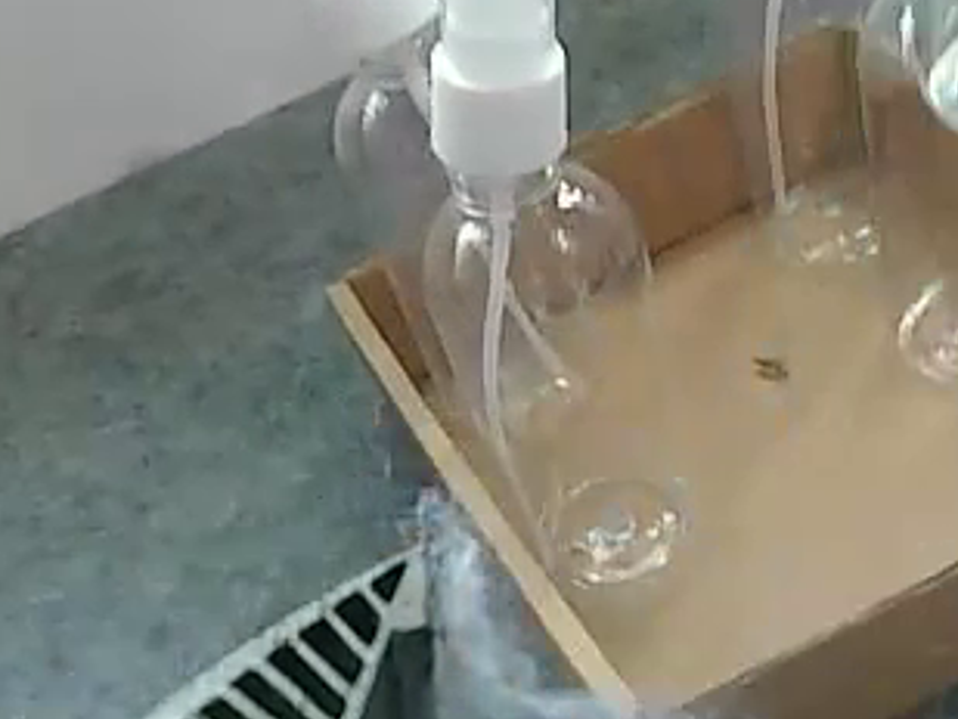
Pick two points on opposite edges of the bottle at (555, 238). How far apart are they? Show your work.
True span: about 3.9 cm
Opposite edges: (426, 256), (638, 227)
Apparent span = sqrt((638 - 426)^2 + (256 - 227)^2) = 214 px
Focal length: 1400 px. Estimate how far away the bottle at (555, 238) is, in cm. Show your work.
Distance from the camera = focal length * true span / apparent span = 1400 * 3.9 / 214 = 25.5 cm
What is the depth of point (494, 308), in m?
0.251
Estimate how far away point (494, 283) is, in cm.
24.6
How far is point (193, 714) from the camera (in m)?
0.108
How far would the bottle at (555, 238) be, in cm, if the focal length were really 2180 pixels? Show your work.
Distance from the camera = focal length * true span / apparent span = 2180 * 3.9 / 214 = 39.7 cm
